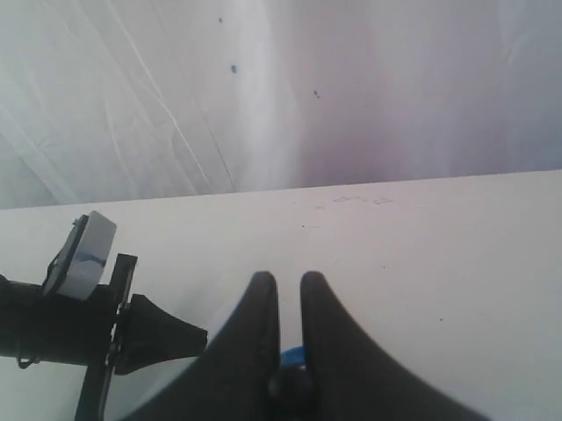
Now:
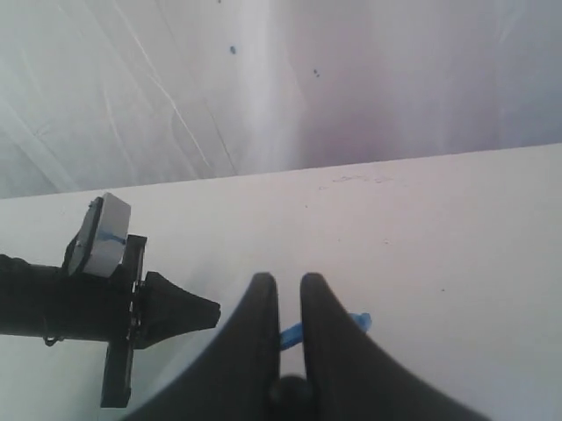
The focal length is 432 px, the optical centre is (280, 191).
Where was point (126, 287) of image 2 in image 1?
[109, 309]
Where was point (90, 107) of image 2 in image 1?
[91, 122]
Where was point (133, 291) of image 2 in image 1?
[118, 313]
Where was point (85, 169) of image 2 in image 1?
[86, 183]
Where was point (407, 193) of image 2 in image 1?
[405, 218]
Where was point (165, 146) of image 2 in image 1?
[165, 162]
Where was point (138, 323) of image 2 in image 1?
[118, 348]
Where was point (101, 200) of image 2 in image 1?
[86, 218]
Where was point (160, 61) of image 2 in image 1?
[161, 78]
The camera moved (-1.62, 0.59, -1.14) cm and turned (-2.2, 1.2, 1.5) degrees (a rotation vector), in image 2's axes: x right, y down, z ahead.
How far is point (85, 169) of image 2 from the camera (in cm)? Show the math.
Same point in image 1: (86, 183)
Lens distortion: small
Without the rotation = (86, 183) rotated by (2.2, -1.2, -1.5) degrees = (74, 171)
Parallax in x = 74 - 85 = -11 px
Pixels from centre = 74 - 280 = -206 px
Depth = (focal length × move right - pixels from centre × move ahead) / parallax = (432 × (-1.62) - (-206) × (-1.14)) / (-11) = (-699.84 - 234.84) / (-11) = -934.68 / (-11) = 85.0 cm
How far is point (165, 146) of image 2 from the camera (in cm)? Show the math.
Same point in image 1: (165, 162)
Lens distortion: small
Without the rotation = (165, 162) rotated by (2.2, -1.2, -1.5) degrees = (154, 148)
Parallax in x = 154 - 165 = -11 px
Pixels from centre = 154 - 280 = -126 px
Depth = (focal length × move right - pixels from centre × move ahead) / parallax = (432 × (-1.62) - (-126) × (-1.14)) / (-11) = (-699.84 - 143.64) / (-11) = -843.48 / (-11) = 76.7 cm
